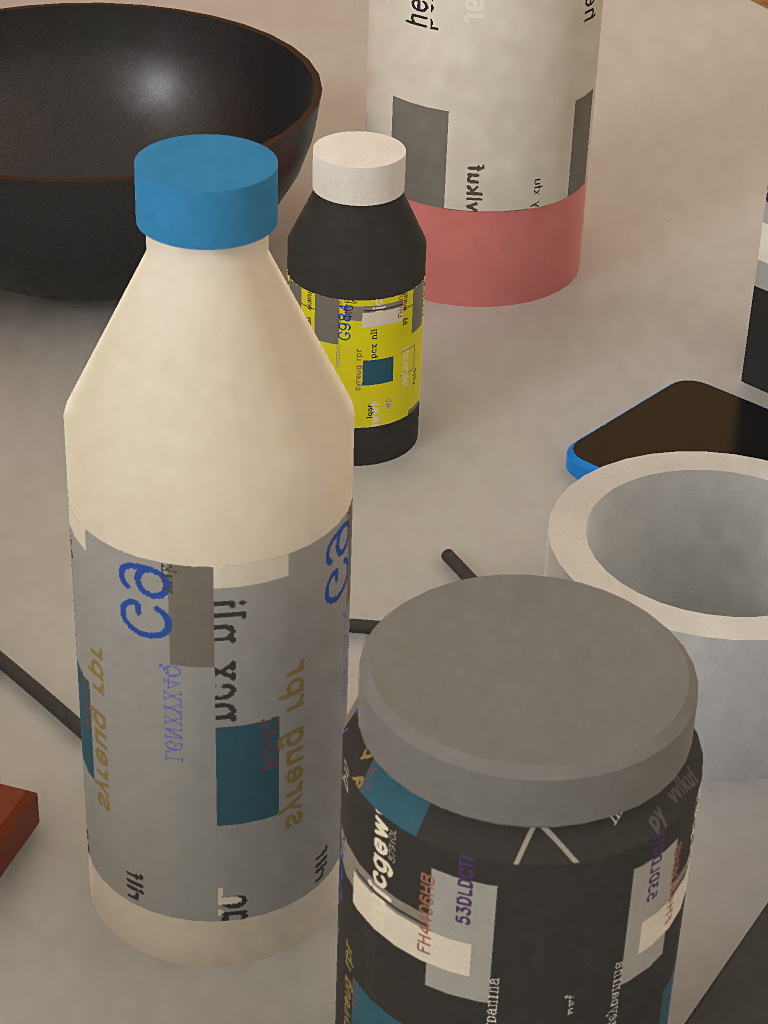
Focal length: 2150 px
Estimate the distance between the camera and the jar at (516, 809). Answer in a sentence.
The jar at (516, 809) sits about 39.9 cm away.
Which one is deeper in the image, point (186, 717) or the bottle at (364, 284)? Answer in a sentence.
The more distant is the bottle at (364, 284).
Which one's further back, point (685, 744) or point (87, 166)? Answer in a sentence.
I think point (87, 166).
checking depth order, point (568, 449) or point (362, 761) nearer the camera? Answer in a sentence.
It looks like point (362, 761) is nearer.
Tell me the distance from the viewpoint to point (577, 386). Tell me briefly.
78.1 cm, roughly.
